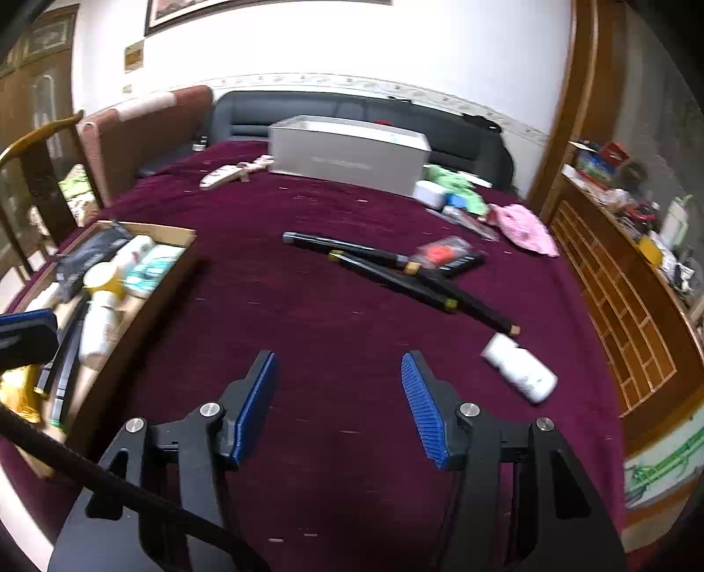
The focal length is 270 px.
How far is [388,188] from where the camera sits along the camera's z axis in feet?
1.537

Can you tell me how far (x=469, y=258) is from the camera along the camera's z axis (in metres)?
0.340

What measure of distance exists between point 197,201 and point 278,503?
0.440 meters

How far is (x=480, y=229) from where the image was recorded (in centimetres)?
42.0

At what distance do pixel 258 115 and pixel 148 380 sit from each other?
1579 millimetres

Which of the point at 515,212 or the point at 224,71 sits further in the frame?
the point at 224,71

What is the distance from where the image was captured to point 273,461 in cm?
16.0

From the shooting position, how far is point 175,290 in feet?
0.851

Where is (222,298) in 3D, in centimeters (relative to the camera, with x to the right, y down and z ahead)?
(-11.9, 0.9, 26.3)

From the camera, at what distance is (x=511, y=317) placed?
28.6 cm

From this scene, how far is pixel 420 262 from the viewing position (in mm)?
336

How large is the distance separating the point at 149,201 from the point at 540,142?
2.033 metres

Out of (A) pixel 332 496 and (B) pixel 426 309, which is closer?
(A) pixel 332 496

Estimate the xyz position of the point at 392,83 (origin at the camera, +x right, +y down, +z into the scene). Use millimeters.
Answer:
(321, -1225, 1254)

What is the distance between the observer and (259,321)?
0.248 meters

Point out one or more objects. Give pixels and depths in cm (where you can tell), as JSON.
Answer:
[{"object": "white bottle", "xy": [519, 368], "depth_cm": 20.3}, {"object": "red-and-black packet", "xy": [449, 258], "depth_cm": 34.1}, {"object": "grey box", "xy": [348, 154], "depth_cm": 43.9}, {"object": "wooden shelf", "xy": [616, 282]}]

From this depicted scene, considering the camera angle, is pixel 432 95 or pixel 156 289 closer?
pixel 156 289

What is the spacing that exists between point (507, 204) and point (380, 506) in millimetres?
648
